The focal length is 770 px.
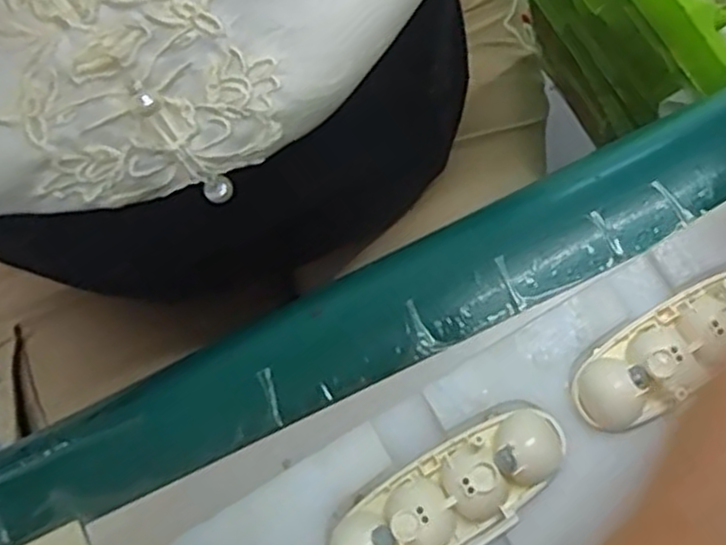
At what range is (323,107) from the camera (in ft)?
0.87

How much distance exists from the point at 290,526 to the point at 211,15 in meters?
0.15

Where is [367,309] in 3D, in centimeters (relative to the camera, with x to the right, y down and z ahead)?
(0.2, 1.1, 23.4)

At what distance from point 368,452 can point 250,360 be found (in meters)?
0.05

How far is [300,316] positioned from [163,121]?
0.251ft

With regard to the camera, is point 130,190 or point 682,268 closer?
point 682,268

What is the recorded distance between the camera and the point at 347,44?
251mm

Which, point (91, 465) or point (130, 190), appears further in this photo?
point (130, 190)

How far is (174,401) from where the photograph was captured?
238mm

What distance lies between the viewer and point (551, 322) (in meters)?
0.20

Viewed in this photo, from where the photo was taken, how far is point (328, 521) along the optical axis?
20.3 cm

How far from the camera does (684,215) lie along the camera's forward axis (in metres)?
0.22

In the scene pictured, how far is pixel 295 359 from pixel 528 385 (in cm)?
7.1

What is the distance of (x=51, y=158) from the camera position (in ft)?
0.79

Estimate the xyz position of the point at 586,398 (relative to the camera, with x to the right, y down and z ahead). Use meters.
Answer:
(0.057, 0.033, 0.192)

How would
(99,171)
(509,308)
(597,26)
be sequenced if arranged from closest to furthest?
(509,308)
(99,171)
(597,26)

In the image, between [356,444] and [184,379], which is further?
[184,379]

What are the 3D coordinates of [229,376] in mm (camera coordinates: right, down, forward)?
(-38, 30, 236)

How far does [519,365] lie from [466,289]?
3.6 cm

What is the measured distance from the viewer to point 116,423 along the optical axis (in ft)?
0.79

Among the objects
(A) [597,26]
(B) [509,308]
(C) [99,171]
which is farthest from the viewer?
(A) [597,26]

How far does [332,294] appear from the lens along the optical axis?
241mm

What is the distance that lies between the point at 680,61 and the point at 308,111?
221mm
